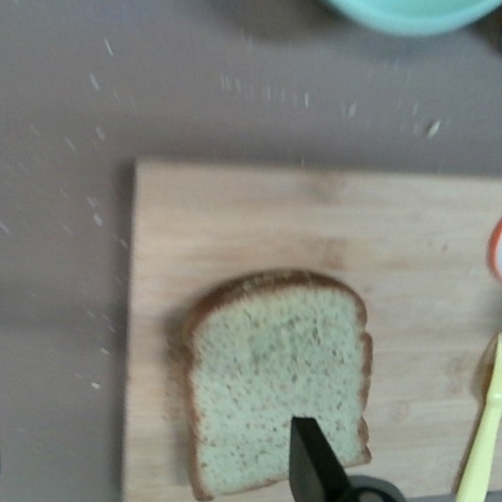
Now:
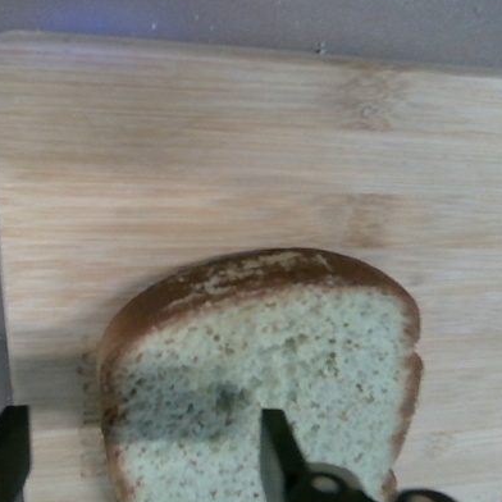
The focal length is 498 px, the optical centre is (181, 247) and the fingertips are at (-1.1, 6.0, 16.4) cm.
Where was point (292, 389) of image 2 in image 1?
[293, 352]
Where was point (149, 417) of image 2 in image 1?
[211, 365]
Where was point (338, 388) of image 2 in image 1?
[321, 353]
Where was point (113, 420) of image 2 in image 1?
[190, 368]
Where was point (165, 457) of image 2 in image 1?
[219, 395]
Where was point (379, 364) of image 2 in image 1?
[344, 337]
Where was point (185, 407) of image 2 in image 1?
[231, 360]
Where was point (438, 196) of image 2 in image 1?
[372, 240]
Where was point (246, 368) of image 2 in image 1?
[266, 338]
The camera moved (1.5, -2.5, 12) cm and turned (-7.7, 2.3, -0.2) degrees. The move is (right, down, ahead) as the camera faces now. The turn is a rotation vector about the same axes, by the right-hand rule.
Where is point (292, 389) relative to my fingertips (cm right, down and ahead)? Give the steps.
Same point in image 1: (293, 352)
Lens distortion: small
With the camera's turn undone = (293, 352) rotated by (7.7, -2.3, 0.2) degrees = (270, 283)
Disparity in y = 283 − 389 = -106 px
Pixels from centre = 283 − 247 = 36 px
Depth = (focal length × move down − pixels from centre × move ahead) ÷ disparity = (498 × (-2.5) − 36 × 12) ÷ (-106) = (-1245 − 432) ÷ (-106) = -1677 ÷ (-106) = 15.8 cm
Right of the camera = (x − centre x) × depth ÷ focal length = (292 − 181) × 15.8 ÷ 498 = 3.5 cm
Down from the camera = (y − centre y) × depth ÷ focal length = (389 − 247) × 15.8 ÷ 498 = 4.5 cm
Offset = (right, down, depth) − fingertips = (3.5, 4.5, 15.8) − (-1.1, 6.0, 16.4) = (4.6, -1.5, -0.6) cm
Is that point where the fingertips would close? maybe
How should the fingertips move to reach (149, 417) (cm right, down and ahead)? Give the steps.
Same point in image 1: (211, 365)
Lens distortion: small
With the camera's turn undone = (211, 365) rotated by (7.7, -2.3, 0.2) degrees = (190, 296)
Disparity in y = 296 − 417 = -121 px
Pixels from centre = 296 − 247 = 49 px
Depth = (focal length × move down − pixels from centre × move ahead) ÷ disparity = (498 × (-2.5) − 49 × 12) ÷ (-121) = (-1245 − 588) ÷ (-121) = -1833 ÷ (-121) = 15.1 cm
Right of the camera = (x − centre x) × depth ÷ focal length = (149 − 181) × 15.1 ÷ 498 = -1.0 cm
Down from the camera = (y − centre y) × depth ÷ focal length = (417 − 247) × 15.1 ÷ 498 = 5.2 cm
Offset = (right, down, depth) − fingertips = (-1.0, 5.2, 15.1) − (-1.1, 6.0, 16.4) = (0.1, -0.8, -1.3) cm
Is that point where the fingertips would close? yes
